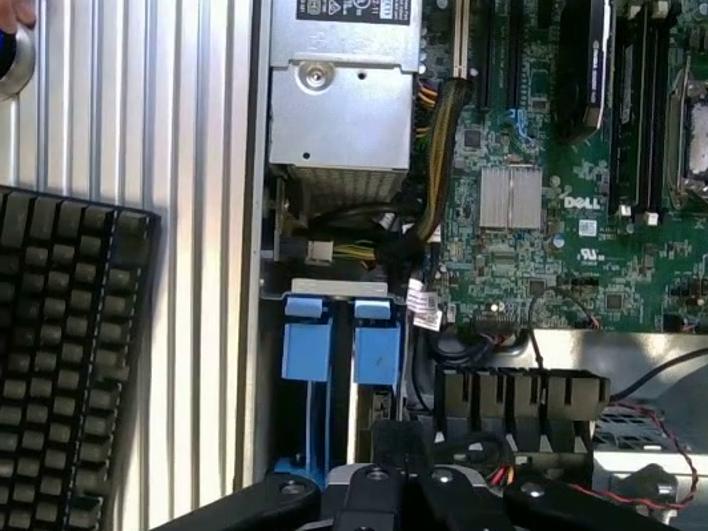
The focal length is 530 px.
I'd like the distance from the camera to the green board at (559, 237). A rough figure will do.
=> 38 cm.
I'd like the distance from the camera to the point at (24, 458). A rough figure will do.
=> 37 cm.
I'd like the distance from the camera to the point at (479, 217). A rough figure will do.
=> 38 cm.
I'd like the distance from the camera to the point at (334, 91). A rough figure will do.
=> 24 cm.
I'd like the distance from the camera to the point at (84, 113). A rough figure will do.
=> 40 cm.
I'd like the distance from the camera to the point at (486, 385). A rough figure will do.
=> 31 cm.
